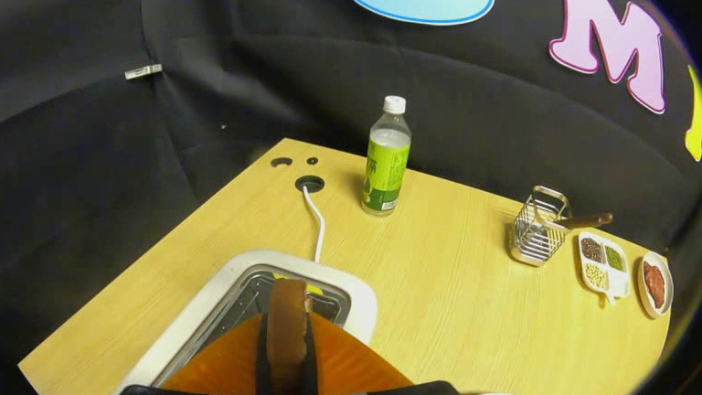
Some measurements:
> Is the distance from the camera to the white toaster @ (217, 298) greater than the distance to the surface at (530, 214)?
no
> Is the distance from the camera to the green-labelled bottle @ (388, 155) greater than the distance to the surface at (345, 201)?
no
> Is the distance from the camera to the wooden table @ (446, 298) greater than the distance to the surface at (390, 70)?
no
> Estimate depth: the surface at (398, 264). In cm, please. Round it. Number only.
42
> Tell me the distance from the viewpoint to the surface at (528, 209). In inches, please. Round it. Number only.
17
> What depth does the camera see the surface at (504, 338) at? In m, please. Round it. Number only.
0.32
